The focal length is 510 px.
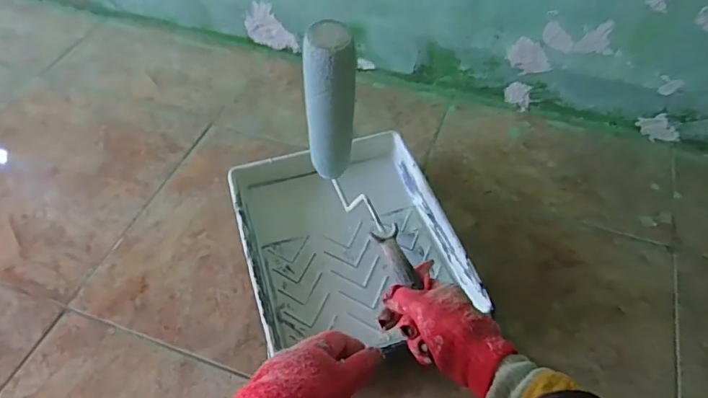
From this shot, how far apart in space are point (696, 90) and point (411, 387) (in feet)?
2.24

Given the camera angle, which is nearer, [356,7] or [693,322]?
[693,322]

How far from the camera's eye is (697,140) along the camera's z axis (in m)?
0.90

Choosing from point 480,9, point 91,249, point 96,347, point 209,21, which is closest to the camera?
point 96,347

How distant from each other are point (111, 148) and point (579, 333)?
32.24 inches

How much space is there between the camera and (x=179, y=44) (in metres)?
1.13

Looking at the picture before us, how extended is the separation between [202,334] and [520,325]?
44.0 cm

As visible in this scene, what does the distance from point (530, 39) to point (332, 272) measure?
1.742 ft

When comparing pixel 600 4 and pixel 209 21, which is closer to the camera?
pixel 600 4

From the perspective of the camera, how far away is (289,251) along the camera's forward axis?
74.9cm

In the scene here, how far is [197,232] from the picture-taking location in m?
0.81

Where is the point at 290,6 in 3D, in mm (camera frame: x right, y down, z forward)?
(-123, -376, 999)

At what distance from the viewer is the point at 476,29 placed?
2.973ft

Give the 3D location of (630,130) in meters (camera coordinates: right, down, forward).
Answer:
(0.507, -0.125, 0.939)

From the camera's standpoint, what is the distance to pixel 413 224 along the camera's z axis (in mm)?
779

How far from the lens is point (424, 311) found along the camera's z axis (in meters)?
0.48

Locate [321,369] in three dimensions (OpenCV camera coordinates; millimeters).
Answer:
(-24, 126, 380)

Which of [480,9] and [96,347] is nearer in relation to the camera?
[96,347]

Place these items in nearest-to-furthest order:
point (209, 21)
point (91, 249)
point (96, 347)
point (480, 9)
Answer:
point (96, 347) < point (91, 249) < point (480, 9) < point (209, 21)

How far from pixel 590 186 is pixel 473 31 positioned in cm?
34.1

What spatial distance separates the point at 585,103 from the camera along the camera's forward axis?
36.95 inches

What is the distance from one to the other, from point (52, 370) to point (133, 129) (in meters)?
0.45

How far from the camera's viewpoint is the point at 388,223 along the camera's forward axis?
30.92 inches
